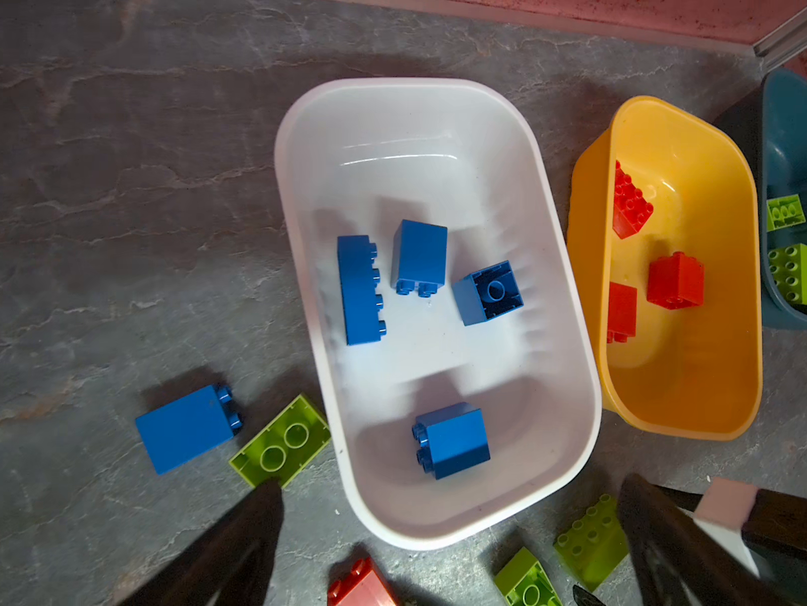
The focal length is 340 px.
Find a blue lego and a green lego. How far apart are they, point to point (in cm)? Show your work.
Blue lego: at (194, 423), depth ≈ 19.1 cm
Green lego: at (285, 447), depth ≈ 20.2 cm
Gap across the image ≈ 4.8 cm
Depth gap = 20.2 - 19.1 = 1.1 cm
Total distance = √(gap across the image² + depth gap²) = √(4.8² + 1.1²) = 4.9 cm
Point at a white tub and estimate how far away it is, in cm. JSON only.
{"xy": [389, 150], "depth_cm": 25.3}
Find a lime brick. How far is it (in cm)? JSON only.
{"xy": [789, 259], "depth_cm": 37.6}
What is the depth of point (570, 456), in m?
0.216
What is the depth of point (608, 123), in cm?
34.7
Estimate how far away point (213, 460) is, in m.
0.204
